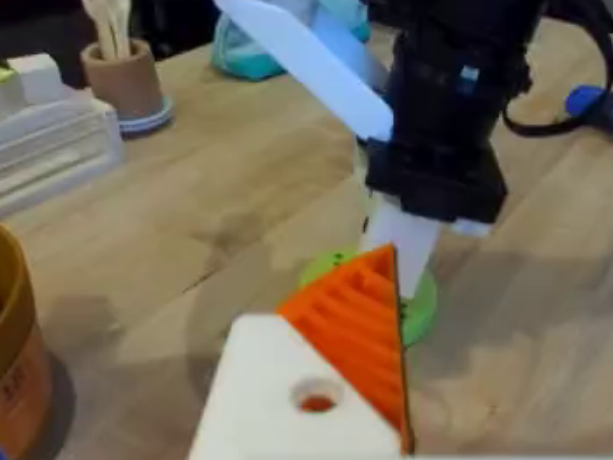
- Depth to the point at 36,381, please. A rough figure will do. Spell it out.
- Thirty-two centimetres
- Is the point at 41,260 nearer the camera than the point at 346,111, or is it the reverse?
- The point at 346,111
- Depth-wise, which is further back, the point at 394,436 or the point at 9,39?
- The point at 9,39
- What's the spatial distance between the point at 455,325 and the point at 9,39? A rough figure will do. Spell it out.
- One hundred fifty centimetres
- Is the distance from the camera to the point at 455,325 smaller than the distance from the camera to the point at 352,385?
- No
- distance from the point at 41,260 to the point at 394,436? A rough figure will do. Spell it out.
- Forty-one centimetres
